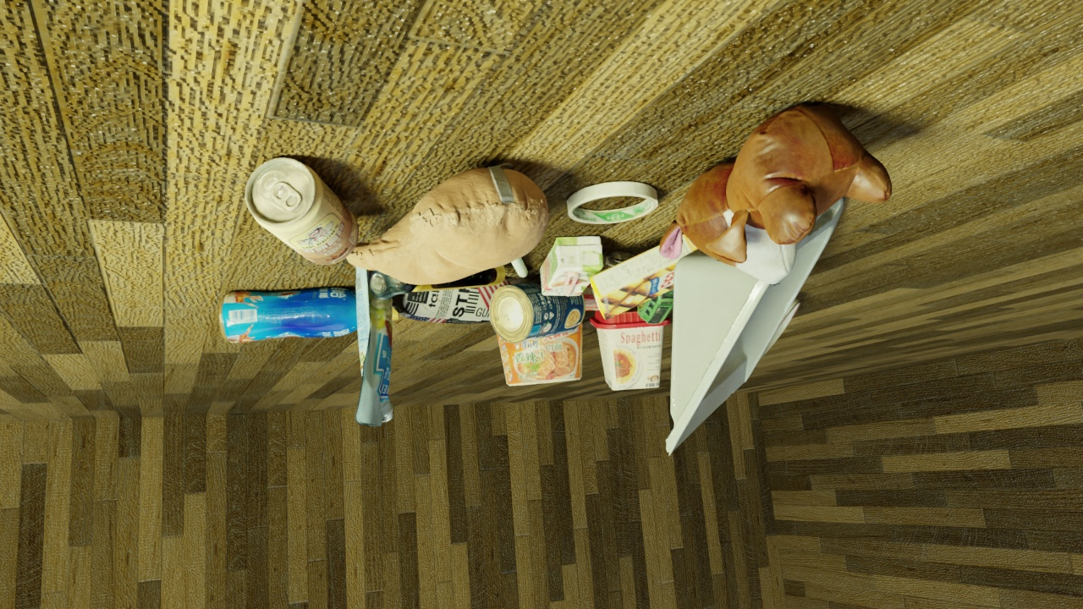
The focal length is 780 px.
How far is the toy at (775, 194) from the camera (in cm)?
64.0
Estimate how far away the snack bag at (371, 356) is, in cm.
88.9
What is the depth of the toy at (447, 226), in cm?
69.0
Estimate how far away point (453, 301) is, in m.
0.963
